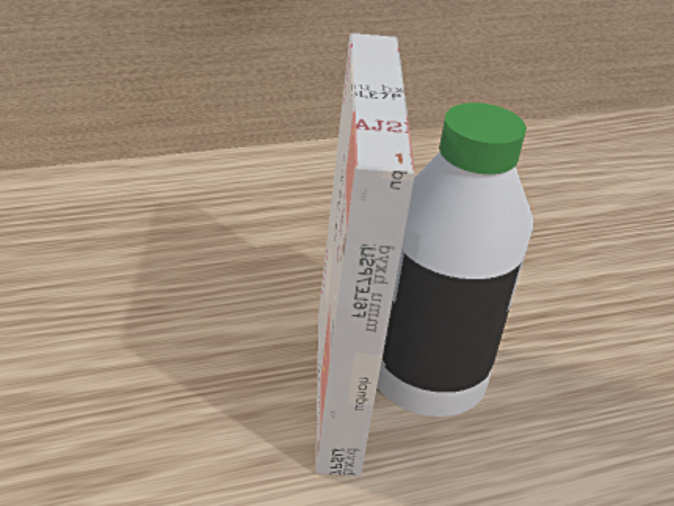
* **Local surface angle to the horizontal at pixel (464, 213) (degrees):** 62 deg
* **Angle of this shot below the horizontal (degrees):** 37 deg
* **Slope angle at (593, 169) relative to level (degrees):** 0 deg
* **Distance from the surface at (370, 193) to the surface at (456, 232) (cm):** 7 centimetres
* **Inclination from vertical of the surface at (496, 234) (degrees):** 28 deg
